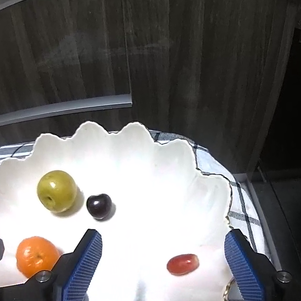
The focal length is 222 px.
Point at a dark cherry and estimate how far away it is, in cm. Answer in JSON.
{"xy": [99, 206], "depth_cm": 22.7}
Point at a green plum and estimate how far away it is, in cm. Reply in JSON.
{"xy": [57, 191], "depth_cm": 21.9}
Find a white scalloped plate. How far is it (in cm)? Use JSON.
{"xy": [160, 155], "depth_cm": 23.9}
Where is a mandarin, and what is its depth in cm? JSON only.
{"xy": [37, 255], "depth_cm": 16.9}
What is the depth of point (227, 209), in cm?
17.8
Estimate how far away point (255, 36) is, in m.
0.432
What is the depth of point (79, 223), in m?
0.237
